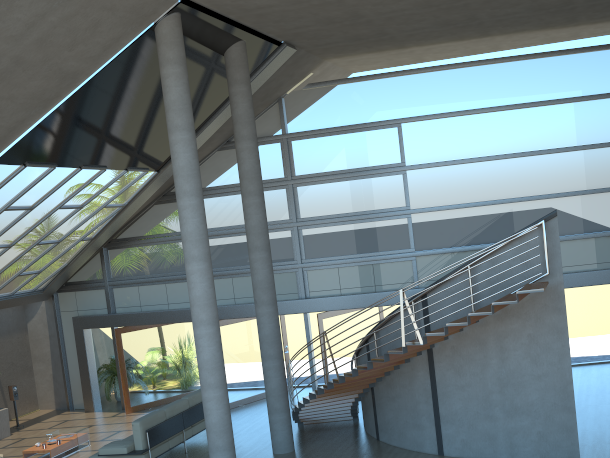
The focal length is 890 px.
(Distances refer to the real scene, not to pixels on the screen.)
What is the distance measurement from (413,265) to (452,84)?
3.76m

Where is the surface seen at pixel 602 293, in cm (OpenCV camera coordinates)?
(1138, 244, 3304)

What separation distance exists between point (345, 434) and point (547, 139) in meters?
7.16

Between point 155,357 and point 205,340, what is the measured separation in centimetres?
861

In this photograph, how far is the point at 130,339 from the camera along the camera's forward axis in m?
20.6

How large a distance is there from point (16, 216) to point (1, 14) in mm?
6283

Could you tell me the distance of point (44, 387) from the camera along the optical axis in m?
22.4

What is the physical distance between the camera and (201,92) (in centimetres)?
1601

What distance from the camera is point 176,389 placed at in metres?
21.3

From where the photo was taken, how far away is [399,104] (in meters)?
18.3

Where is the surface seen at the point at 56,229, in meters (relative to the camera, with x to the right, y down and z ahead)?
(-4.87, 0.03, 18.06)

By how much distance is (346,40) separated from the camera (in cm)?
1669

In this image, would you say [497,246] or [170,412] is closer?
[497,246]

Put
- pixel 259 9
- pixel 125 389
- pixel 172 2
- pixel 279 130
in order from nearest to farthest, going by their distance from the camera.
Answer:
pixel 172 2 < pixel 259 9 < pixel 279 130 < pixel 125 389

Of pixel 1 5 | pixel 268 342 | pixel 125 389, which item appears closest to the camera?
pixel 1 5

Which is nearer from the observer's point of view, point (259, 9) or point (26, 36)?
point (26, 36)

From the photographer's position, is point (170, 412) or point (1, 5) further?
point (170, 412)

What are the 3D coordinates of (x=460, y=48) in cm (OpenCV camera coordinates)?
(325, -377, 1860)

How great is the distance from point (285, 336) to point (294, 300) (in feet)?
7.72

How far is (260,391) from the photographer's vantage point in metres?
20.2

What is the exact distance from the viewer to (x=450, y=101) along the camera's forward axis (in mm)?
18029

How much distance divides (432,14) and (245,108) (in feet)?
11.7

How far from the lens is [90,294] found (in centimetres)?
2136
